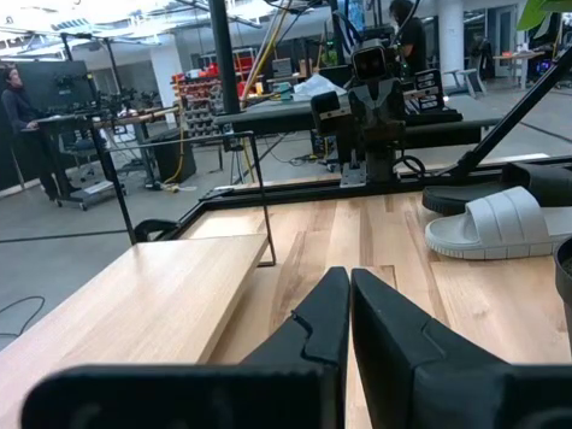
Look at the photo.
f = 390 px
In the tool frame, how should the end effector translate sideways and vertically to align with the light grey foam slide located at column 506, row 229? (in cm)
right 21.5 cm / down 11.5 cm
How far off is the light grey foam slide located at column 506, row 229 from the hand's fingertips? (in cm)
around 40.7 cm
